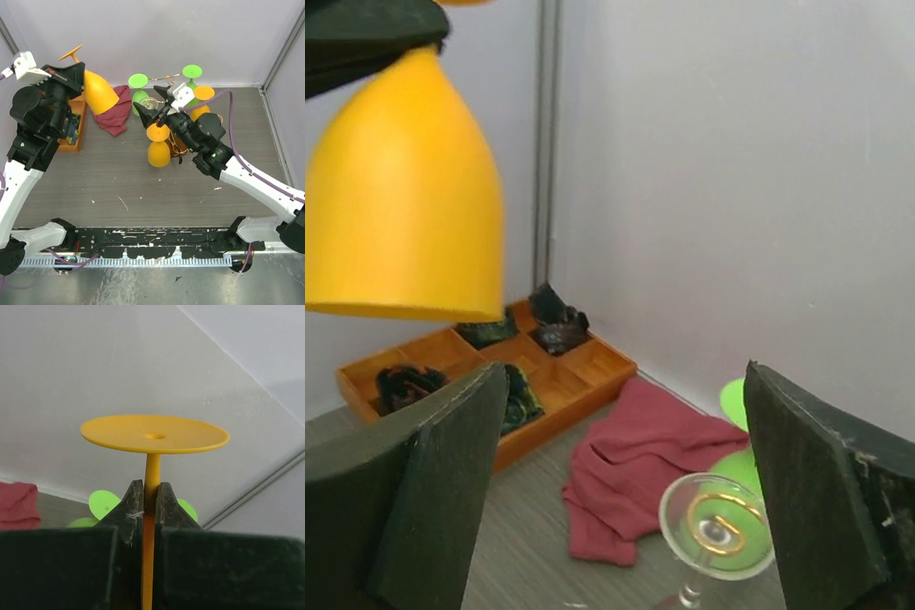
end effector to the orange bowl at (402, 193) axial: 6.5 centimeters
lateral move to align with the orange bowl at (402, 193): Left: 7.9 centimeters
